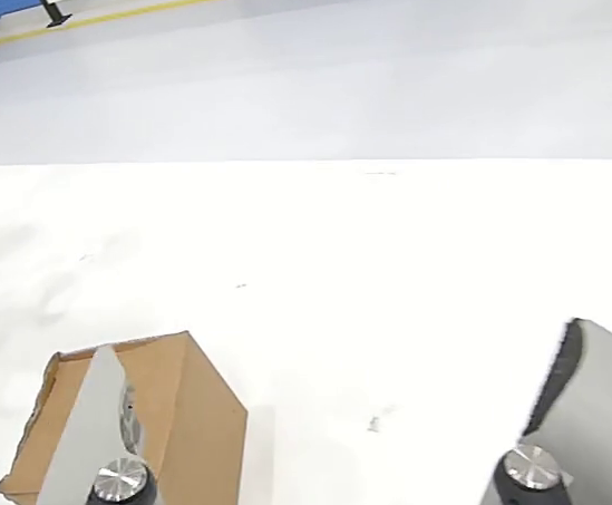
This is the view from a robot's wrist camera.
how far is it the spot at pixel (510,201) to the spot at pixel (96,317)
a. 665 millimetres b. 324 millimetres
b
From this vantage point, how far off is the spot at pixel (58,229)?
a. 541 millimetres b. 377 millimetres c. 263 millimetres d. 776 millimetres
a
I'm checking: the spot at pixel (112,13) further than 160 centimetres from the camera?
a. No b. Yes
b
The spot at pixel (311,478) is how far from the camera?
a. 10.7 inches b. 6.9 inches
a
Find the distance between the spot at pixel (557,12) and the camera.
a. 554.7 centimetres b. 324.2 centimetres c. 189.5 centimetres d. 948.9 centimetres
c
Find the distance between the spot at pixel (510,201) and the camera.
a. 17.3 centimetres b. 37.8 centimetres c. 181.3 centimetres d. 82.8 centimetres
b
